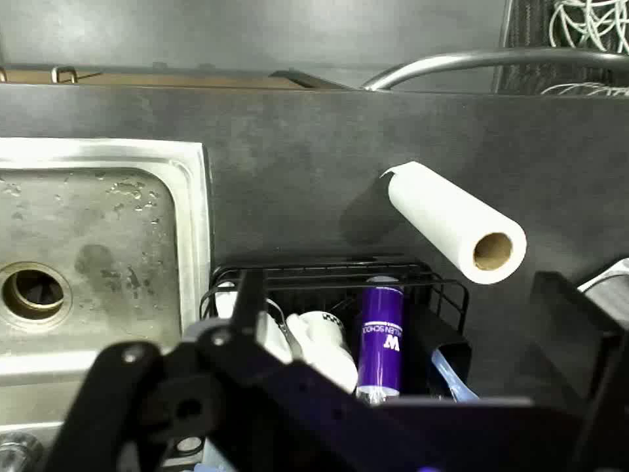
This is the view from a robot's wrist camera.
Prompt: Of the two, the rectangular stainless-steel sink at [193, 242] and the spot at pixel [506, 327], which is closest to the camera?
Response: rectangular stainless-steel sink at [193, 242]

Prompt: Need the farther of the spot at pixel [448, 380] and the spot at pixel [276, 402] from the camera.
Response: spot at pixel [448, 380]

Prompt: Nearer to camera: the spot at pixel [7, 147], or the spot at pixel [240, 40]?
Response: spot at pixel [7, 147]

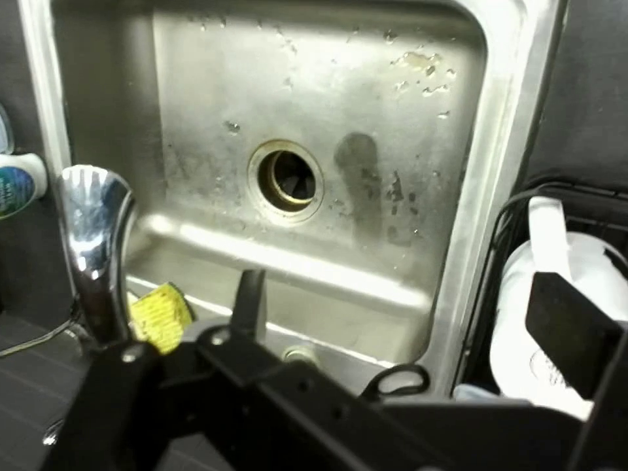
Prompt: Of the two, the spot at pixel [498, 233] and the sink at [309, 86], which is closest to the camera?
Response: spot at pixel [498, 233]

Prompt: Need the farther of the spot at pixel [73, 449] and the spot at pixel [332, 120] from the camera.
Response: spot at pixel [332, 120]

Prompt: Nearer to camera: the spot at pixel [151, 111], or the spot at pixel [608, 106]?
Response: spot at pixel [608, 106]

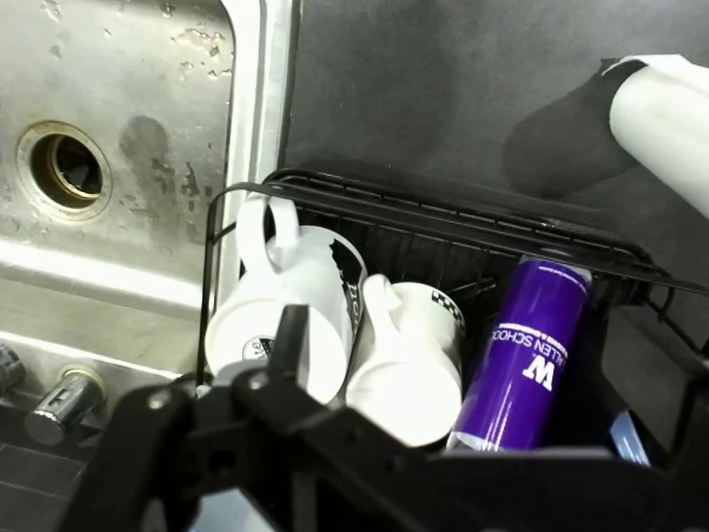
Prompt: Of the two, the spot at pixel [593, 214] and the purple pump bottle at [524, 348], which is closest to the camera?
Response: purple pump bottle at [524, 348]

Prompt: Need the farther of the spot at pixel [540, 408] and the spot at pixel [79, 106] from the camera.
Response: spot at pixel [79, 106]

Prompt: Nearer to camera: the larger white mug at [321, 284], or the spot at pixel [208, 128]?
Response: larger white mug at [321, 284]

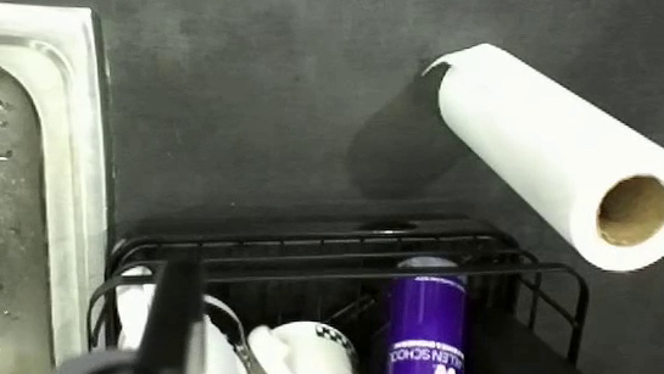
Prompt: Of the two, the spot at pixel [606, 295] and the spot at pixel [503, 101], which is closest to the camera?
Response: spot at pixel [503, 101]

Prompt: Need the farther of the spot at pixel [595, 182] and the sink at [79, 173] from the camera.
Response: sink at [79, 173]

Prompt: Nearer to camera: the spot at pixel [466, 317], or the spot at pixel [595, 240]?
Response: spot at pixel [595, 240]

